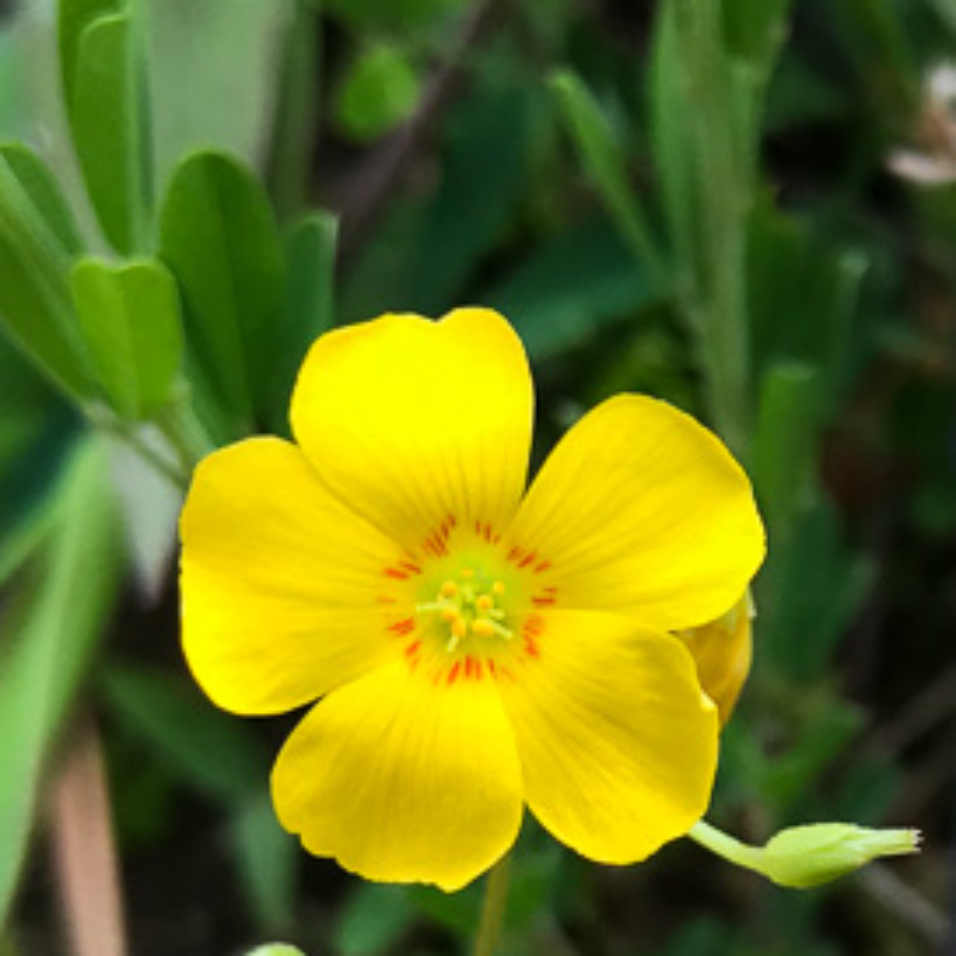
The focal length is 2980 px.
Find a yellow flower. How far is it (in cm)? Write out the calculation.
Position in the image: (463, 607)
Endpoints: (232, 446), (709, 775)
Size in the image = sqrt((709 - 232)^2 + (775 - 446)^2) = 579 px
Physical size: about 1.9 cm
Depth = focal length * physical size / size in the image = 2980 * 1.9 / 579 = 9.8 cm
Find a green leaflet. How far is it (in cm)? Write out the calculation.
Position in the image: (225, 278)
Endpoints: (208, 152), (246, 425)
Size in the image = sqrt((246 - 208)^2 + (425 - 152)^2) = 276 px
Physical size: about 1.0 cm
Depth = focal length * physical size / size in the image = 2980 * 1.0 / 276 = 10.8 cm
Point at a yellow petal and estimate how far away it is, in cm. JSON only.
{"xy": [278, 583], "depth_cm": 9.6}
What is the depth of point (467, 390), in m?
0.095
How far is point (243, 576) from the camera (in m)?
0.095
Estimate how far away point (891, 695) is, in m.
0.162
